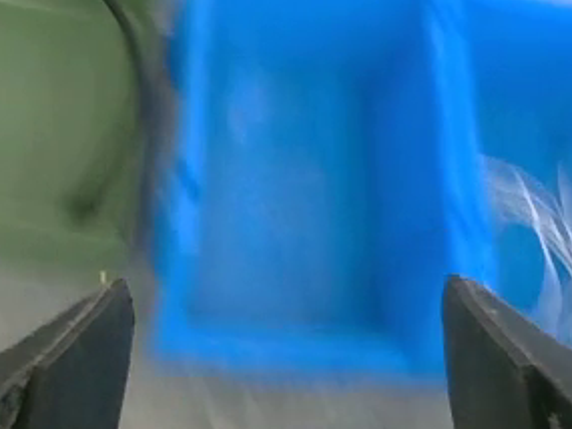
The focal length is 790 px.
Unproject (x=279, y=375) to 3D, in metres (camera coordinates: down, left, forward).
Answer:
(0.093, 0.003, 0.454)

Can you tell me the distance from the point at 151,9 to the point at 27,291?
19.9 centimetres

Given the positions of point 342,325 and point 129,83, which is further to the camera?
point 129,83

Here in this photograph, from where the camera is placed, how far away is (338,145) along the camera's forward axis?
1.742 ft

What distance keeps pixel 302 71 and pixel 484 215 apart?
0.20 m

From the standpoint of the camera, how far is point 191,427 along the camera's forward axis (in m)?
0.43

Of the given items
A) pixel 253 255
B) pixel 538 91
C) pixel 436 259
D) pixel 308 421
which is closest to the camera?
pixel 436 259

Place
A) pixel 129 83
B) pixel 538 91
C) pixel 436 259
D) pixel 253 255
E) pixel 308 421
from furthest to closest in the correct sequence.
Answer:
pixel 538 91 → pixel 129 83 → pixel 253 255 → pixel 308 421 → pixel 436 259

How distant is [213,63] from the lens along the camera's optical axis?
1.735 feet

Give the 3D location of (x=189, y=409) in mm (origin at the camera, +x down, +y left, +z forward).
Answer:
(107, 53, 433)

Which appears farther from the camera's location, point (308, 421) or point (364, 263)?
point (364, 263)

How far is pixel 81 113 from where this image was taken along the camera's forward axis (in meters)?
0.49

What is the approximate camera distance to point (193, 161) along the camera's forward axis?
1.222 ft

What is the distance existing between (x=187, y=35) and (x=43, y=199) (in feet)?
0.44

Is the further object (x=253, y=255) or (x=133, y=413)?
(x=253, y=255)

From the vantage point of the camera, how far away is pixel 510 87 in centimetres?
57.0

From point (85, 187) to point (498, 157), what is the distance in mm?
289

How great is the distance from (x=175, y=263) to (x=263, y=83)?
20.9 centimetres

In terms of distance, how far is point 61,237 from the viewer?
408 mm

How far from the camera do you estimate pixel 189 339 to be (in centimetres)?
39.1

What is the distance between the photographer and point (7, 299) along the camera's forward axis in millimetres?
432

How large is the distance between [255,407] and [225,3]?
247mm

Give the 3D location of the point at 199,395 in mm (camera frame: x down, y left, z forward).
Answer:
(100, 48, 438)
